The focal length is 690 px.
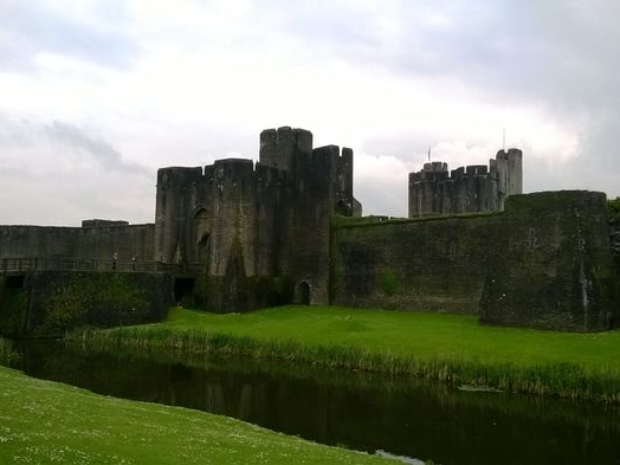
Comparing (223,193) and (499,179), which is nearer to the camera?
(223,193)

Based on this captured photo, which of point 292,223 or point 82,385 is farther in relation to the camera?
point 292,223

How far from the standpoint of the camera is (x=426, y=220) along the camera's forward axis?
1420 inches

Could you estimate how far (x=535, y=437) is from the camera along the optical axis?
52.4 feet

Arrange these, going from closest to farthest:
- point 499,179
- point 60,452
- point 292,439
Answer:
point 60,452, point 292,439, point 499,179

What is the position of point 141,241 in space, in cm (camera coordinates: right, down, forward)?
(-1220, 68, 5006)

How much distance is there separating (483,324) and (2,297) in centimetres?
2262

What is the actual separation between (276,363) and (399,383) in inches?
221

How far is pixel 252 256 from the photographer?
137ft

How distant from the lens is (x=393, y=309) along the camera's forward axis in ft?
121

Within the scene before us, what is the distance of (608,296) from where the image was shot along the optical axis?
88.8ft

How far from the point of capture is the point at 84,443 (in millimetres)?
9125

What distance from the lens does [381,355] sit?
2337 cm

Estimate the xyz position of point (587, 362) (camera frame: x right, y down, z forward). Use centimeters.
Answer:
(809, 380, 2025)

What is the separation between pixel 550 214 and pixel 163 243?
83.6 feet

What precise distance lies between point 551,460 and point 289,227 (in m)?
30.2

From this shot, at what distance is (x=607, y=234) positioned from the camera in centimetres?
2794

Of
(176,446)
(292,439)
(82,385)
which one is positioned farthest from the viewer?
(82,385)

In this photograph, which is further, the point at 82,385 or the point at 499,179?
the point at 499,179

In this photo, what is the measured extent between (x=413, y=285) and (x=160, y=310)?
13511 mm

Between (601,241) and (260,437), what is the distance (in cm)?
1942

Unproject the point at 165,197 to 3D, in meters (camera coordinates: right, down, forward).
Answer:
(-9.48, -2.32, 45.26)

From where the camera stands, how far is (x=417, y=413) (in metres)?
18.1
